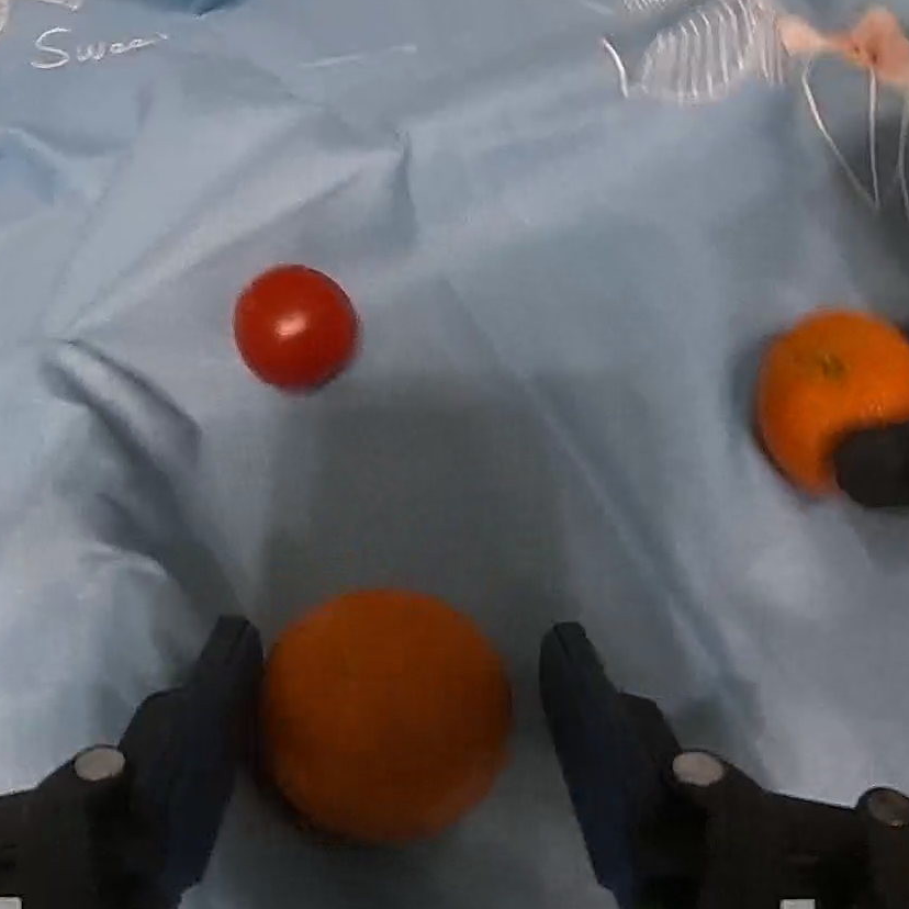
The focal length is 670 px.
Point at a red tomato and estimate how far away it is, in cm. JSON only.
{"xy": [294, 326], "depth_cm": 15.8}
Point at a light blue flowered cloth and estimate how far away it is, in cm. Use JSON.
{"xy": [520, 168], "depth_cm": 18.6}
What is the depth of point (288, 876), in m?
0.109
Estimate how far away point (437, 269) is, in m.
0.187
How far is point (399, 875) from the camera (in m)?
0.112
